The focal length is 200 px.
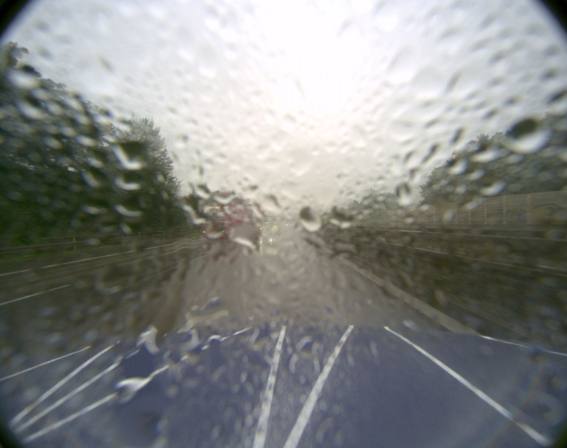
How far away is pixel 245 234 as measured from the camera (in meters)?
28.7

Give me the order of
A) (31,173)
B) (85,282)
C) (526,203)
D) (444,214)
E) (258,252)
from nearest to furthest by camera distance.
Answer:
(85,282) → (258,252) → (31,173) → (526,203) → (444,214)

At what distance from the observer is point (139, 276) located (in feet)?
22.1

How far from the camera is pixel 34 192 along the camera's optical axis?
53.1ft

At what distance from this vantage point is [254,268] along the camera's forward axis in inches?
297

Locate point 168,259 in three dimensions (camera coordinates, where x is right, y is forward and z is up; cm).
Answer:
(-594, 1020, -168)

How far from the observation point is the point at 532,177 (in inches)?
858

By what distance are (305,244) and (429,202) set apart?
48866 mm

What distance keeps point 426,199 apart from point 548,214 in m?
32.4

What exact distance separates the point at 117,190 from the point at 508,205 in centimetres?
4523

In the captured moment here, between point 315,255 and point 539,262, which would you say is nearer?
point 539,262

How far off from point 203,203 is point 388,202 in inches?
2343

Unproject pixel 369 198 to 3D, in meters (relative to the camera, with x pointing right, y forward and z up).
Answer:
(32.54, 76.09, 10.68)

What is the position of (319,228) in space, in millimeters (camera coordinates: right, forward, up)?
(3335, 19006, -219)

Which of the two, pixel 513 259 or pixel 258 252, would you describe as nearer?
pixel 513 259

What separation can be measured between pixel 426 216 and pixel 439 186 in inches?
780

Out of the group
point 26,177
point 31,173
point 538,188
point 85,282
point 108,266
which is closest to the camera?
point 85,282

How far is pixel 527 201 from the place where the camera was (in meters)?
19.5

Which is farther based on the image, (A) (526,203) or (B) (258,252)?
(A) (526,203)

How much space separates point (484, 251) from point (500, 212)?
27.5 meters

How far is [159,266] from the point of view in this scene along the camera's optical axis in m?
8.37

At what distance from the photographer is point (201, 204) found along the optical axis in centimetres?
5118

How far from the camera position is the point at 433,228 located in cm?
3047
